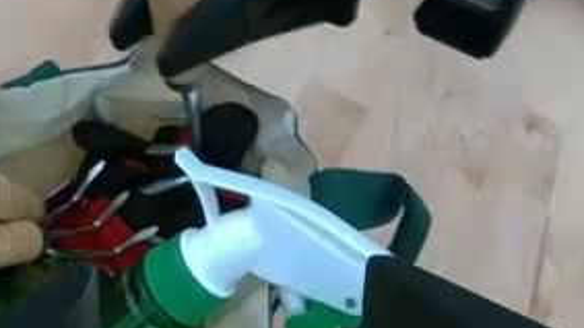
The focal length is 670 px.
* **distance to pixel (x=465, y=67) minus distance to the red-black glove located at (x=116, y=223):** 12.9 in
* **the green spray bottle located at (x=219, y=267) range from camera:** 8.6 in
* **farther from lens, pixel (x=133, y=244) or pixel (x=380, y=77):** pixel (x=380, y=77)
